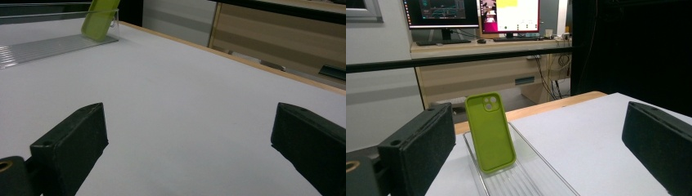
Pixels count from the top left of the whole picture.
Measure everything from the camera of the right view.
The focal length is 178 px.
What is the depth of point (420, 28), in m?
1.55
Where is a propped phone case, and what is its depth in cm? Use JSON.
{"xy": [490, 131], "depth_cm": 36.0}
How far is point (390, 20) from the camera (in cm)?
111.4
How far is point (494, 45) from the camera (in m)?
1.48
